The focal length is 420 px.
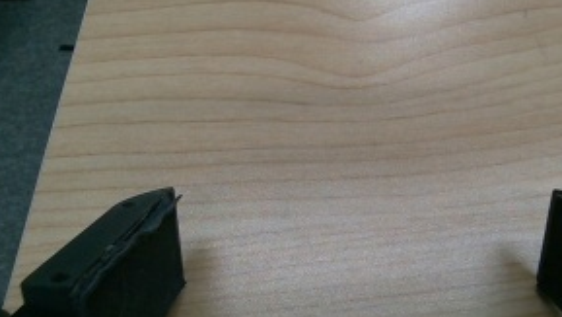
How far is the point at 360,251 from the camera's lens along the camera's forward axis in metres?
0.104

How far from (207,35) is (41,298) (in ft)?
0.352

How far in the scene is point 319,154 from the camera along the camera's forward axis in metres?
0.120

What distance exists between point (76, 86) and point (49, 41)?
1.089 m

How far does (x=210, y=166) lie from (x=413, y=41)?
7.8 centimetres

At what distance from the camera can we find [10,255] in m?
0.798

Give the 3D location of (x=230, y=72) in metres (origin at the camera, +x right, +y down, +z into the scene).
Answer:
(-0.016, -0.027, 0.139)

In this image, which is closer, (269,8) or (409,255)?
(409,255)

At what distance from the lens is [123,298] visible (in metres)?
0.069

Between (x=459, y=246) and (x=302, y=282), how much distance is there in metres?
0.041

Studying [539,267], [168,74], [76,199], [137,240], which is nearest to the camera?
[137,240]

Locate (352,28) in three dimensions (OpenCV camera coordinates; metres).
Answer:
(0.025, -0.044, 0.145)

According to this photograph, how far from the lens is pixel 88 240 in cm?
7.1

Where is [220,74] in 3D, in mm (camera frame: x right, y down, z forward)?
(-19, -26, 138)

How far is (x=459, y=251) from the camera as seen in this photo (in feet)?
0.333

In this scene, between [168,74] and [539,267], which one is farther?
[168,74]

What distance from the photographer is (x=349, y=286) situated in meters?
0.100

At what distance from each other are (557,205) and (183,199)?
0.089 meters

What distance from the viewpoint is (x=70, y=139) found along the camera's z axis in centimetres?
12.9

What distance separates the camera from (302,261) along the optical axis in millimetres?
104

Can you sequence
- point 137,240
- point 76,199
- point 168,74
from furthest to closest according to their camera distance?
point 168,74 → point 76,199 → point 137,240

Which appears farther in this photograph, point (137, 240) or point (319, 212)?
point (319, 212)

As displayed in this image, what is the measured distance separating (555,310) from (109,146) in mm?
126
